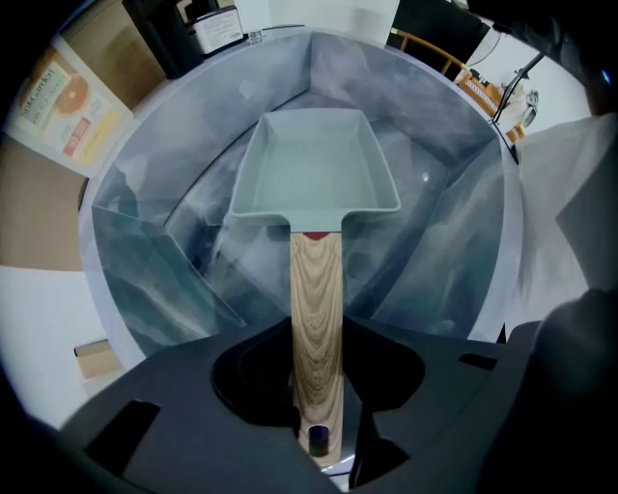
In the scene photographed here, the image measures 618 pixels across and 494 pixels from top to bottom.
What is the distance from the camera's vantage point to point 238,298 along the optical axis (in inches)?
6.65

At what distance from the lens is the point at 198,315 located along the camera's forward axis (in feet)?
0.376

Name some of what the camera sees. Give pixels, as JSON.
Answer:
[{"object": "wooden handle", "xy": [315, 309]}]

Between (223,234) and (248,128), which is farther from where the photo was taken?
(248,128)

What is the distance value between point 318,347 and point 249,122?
322 mm

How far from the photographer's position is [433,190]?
0.600 ft

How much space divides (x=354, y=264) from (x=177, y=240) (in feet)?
0.877

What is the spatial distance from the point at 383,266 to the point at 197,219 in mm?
272

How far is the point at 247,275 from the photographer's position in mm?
174

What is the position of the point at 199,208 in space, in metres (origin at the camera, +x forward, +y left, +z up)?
(0.189, 0.174, 0.058)

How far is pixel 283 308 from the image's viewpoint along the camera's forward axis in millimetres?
166

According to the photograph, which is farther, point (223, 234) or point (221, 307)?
point (223, 234)

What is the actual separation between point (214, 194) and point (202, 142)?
0.268 feet

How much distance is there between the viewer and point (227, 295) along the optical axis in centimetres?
17.0

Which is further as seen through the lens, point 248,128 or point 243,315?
point 248,128

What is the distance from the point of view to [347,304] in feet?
0.541

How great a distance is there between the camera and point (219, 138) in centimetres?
17.4

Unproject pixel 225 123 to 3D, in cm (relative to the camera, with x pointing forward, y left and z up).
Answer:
(16.3, 13.1, 18.6)
